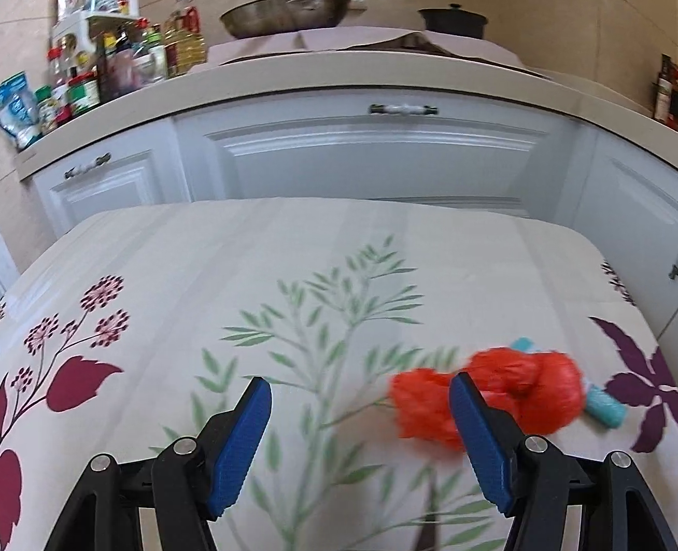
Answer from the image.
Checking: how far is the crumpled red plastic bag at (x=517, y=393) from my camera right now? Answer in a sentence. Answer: The crumpled red plastic bag at (x=517, y=393) sits about 11.8 cm away.
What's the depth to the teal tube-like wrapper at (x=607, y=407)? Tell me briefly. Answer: About 12.2 cm from the camera.
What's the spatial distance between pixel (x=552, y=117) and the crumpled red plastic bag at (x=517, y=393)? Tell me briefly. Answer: Around 65.3 cm.
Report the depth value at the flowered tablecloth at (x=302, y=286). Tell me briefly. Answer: Looks like 23.9 cm.
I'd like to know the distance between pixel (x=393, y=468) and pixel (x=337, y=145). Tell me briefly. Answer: roughly 50.8 cm
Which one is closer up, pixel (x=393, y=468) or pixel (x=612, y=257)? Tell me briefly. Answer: pixel (x=393, y=468)
